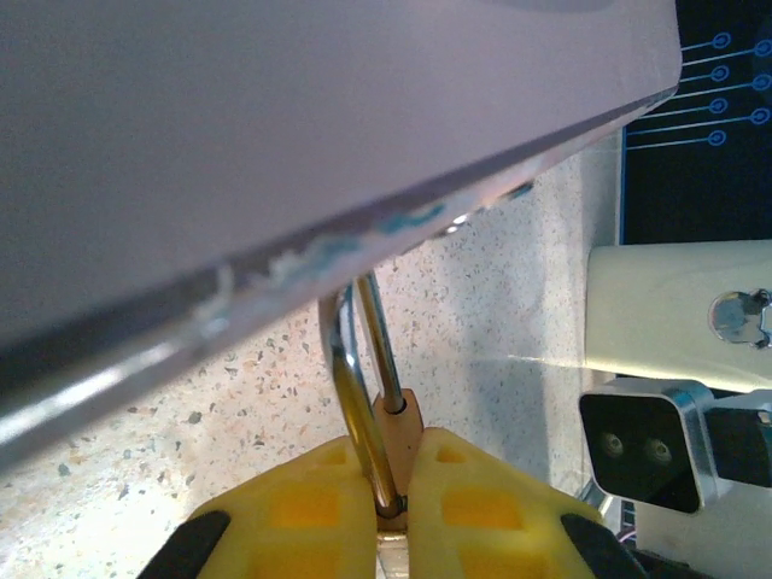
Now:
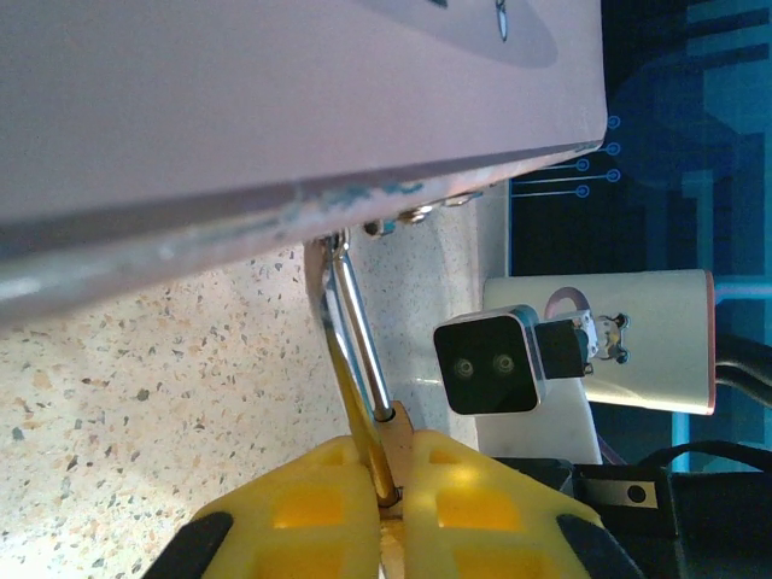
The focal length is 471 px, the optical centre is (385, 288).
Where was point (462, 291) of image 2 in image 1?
[562, 264]
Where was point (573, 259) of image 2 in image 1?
[701, 220]
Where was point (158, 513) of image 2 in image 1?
hidden
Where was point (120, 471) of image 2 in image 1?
[174, 496]
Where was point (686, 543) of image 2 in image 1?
out of view
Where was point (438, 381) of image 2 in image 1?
[532, 367]
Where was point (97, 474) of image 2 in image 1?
[149, 501]
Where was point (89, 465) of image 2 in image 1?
[141, 492]
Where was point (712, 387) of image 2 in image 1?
out of view
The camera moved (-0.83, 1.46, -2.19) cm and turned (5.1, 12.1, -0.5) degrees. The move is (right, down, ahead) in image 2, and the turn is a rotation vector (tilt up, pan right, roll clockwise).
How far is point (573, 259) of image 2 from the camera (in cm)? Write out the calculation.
In image 1: (701, 220)
Lens distortion: small
With the camera's turn undone = (701, 220) rotated by (-5.1, -12.1, 0.5) degrees = (571, 269)
Shift in y = 269 − 259 = 10 px
Pixels from centre = 269 − 288 = -19 px
Depth = (focal length × move down − pixels from centre × move ahead) ÷ shift = (471 × 1.46 − (-19) × (-2.19)) ÷ 10 = (687.66 − 41.61) ÷ 10 = 646.05 ÷ 10 = 64.6 cm
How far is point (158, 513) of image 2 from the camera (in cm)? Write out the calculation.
In image 1: hidden, so can't triangulate
Depth ≈ 13.3 cm
